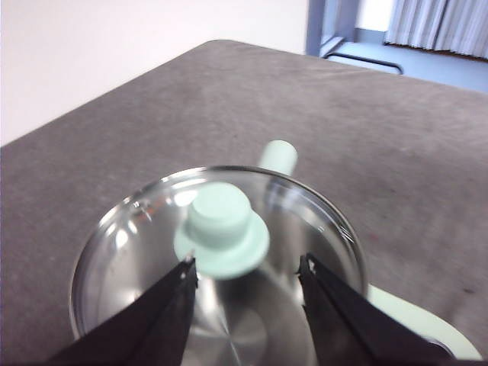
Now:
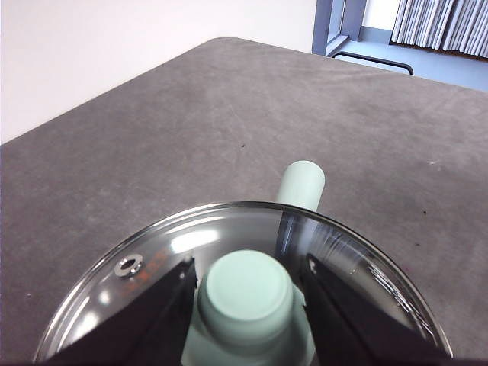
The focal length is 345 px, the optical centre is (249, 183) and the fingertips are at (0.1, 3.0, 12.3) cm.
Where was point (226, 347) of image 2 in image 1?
[206, 243]
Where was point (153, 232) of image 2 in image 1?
[157, 187]
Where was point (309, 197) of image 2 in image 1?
[283, 168]
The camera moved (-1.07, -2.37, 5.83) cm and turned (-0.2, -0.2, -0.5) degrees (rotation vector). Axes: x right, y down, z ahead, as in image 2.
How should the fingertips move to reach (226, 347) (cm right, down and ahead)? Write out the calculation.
In image 1: (206, 243)
Lens distortion: small
Corrected for the turn = (206, 243) rotated by (0.2, 0.2, 0.5) degrees = (207, 241)
Parallax in y = 241 - 347 = -106 px
Pixels from centre = 241 - 183 = 58 px
Depth = (focal length · move down - pixels from centre · move ahead) / parallax = (345 · (-2.37) - 58 · 5.83) / (-106) = (-817.65 - 338.14) / (-106) = -1155.79 / (-106) = 10.9 cm
Right of the camera = (x - centre x) · depth / focal length = (226 - 249) · 10.9 / 345 = -0.7 cm
Down from the camera = (y - centre y) · depth / focal length = (347 - 183) · 10.9 / 345 = 5.2 cm
Offset = (right, down, depth) - fingertips = (-0.7, 5.2, 10.9) - (0.1, 3.0, 12.3) = (-0.8, 2.2, -1.4) cm
Would the fingertips close on that exact spot? maybe
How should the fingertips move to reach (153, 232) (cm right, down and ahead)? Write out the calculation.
In image 1: (157, 187)
Lens distortion: small
Corrected for the turn = (157, 187) rotated by (0.2, 0.2, 0.5) degrees = (158, 185)
Parallax in y = 185 - 232 = -47 px
Pixels from centre = 185 - 183 = 2 px
Depth = (focal length · move down - pixels from centre · move ahead) / parallax = (345 · (-2.37) - 2 · 5.83) / (-47) = (-817.65 - 11.66) / (-47) = -829.31 / (-47) = 17.6 cm
Right of the camera = (x - centre x) · depth / focal length = (153 - 249) · 17.6 / 345 = -4.9 cm
Down from the camera = (y - centre y) · depth / focal length = (232 - 183) · 17.6 / 345 = 2.5 cm
Offset = (right, down, depth) - fingertips = (-4.9, 2.5, 17.6) - (0.1, 3.0, 12.3) = (-5.0, -0.5, 5.3) cm
Would the fingertips close on that exact spot? no
